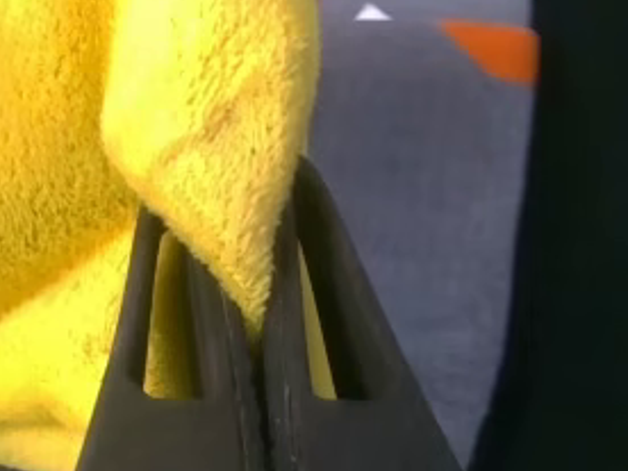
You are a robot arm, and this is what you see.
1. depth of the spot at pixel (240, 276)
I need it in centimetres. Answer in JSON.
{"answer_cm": 10.6}
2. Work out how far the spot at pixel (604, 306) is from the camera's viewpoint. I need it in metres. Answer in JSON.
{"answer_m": 0.285}
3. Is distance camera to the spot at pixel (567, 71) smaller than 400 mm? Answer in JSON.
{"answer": true}
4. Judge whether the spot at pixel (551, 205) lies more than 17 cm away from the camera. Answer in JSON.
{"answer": true}
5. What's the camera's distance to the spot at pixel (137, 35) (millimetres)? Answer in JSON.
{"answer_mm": 112}
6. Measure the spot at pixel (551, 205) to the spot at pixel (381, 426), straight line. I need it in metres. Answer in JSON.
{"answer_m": 0.215}
